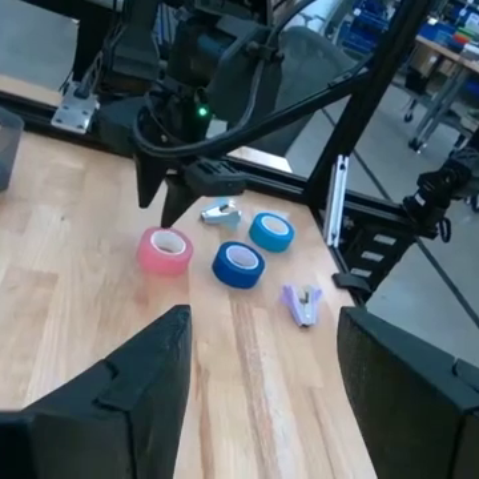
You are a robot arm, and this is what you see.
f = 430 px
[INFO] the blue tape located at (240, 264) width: 5.5 cm.
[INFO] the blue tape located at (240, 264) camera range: 51.4 cm.
